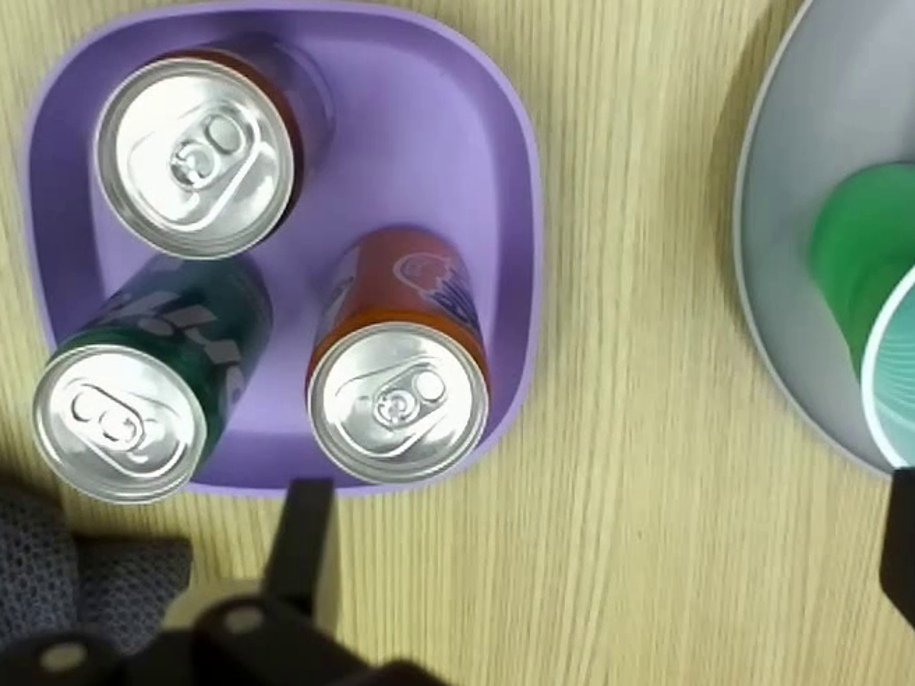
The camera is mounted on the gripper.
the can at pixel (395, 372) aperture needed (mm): 50
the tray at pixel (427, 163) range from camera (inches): 14.8
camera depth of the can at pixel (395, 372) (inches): 11.6
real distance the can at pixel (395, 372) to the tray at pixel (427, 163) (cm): 11.4
